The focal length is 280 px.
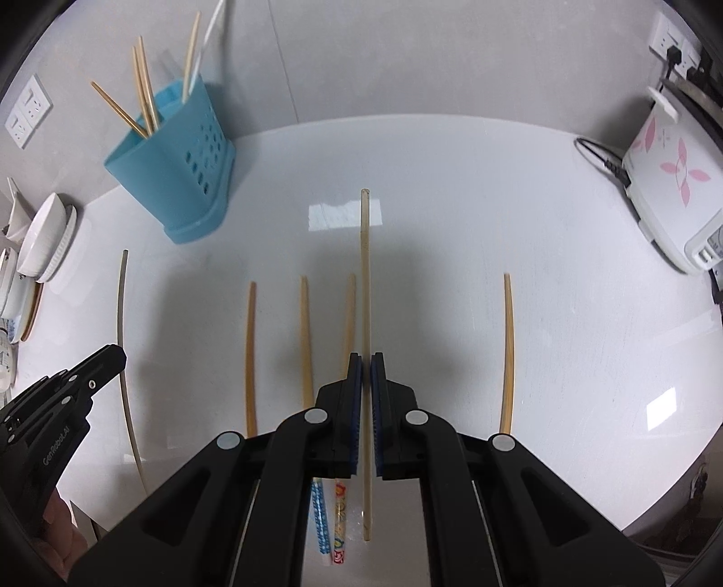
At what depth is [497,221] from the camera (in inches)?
9.68

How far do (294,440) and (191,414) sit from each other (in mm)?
187

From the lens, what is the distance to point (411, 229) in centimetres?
24.4

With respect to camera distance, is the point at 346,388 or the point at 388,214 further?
the point at 388,214

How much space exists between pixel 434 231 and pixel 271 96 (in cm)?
26.5

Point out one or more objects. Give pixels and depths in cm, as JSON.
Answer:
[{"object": "holder", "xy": [174, 166], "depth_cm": 17.6}, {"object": "counter", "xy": [203, 354], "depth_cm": 20.7}]

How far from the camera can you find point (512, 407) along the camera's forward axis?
180 mm

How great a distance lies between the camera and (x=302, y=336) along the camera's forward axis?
0.689 ft

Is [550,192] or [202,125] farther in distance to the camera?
[550,192]

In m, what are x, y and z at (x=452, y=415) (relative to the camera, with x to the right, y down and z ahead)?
(0.061, 0.088, 0.183)

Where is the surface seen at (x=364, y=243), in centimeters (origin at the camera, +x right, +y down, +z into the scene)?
(-0.3, -4.4, 23.5)

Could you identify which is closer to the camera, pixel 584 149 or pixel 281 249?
pixel 281 249

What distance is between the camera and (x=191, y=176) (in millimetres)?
201

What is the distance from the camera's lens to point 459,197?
0.848 ft

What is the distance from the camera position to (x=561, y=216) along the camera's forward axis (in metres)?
0.248

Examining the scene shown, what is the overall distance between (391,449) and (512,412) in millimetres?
158

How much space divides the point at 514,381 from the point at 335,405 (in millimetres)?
164

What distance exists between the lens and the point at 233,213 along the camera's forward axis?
10.40 inches
